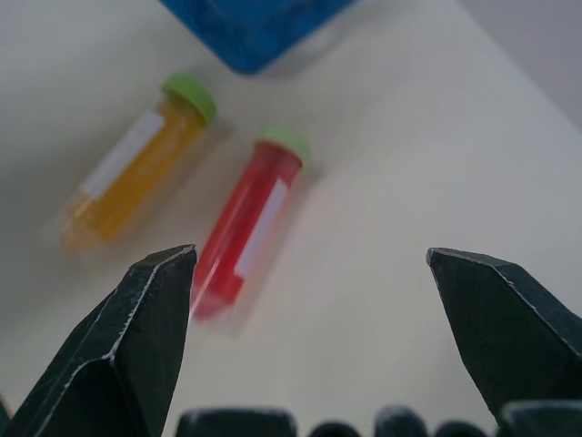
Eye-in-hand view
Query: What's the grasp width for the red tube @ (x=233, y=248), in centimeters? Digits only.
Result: 2.8
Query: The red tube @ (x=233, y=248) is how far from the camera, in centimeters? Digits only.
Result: 19.4
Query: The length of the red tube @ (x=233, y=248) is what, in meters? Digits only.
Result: 0.122
